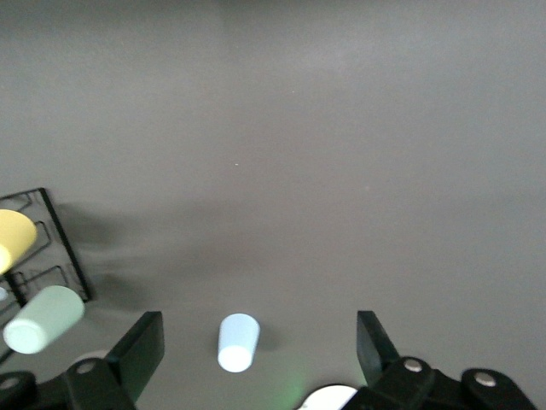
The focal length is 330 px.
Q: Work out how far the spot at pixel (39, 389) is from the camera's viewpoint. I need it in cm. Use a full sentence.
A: Seen from the camera, the spot at pixel (39, 389) lies at a depth of 10.5 cm.
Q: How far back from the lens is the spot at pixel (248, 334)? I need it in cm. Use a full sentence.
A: From where the picture was taken, the spot at pixel (248, 334) is about 60.9 cm away.
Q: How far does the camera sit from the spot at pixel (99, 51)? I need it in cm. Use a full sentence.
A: The z-distance from the camera to the spot at pixel (99, 51) is 49.8 cm.
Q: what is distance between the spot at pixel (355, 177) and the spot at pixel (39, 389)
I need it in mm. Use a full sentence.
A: The spot at pixel (355, 177) and the spot at pixel (39, 389) sit about 518 mm from each other.
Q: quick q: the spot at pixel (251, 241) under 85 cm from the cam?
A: yes
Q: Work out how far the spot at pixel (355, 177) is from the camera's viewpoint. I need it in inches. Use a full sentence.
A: The distance between the lens and the spot at pixel (355, 177) is 22.2 in.
